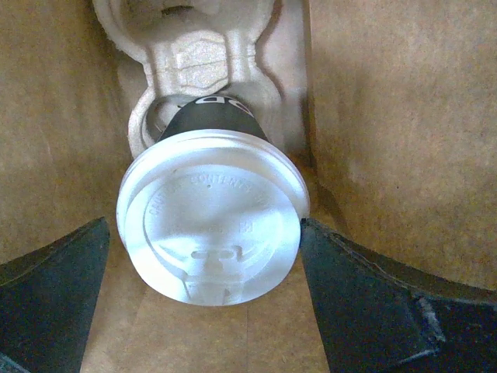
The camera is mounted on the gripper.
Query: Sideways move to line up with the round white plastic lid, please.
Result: The left-right offset of the round white plastic lid with respect to the end effector is 0.5 centimetres to the right.
